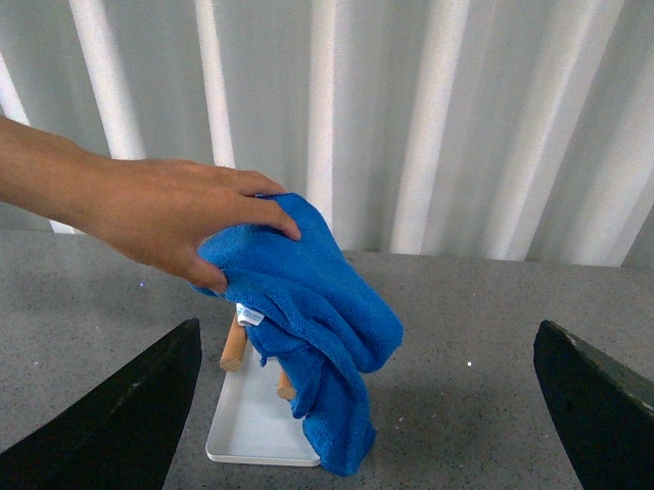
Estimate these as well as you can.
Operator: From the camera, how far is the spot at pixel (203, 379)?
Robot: 43.5 centimetres.
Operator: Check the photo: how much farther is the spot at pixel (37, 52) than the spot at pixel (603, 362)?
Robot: 46.2 centimetres.
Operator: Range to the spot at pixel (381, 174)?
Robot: 63.1 centimetres.
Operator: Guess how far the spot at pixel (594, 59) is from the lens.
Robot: 50.6 centimetres.
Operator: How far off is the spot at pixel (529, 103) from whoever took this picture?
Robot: 55.4 centimetres.
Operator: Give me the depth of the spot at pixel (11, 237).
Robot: 68.1 centimetres.
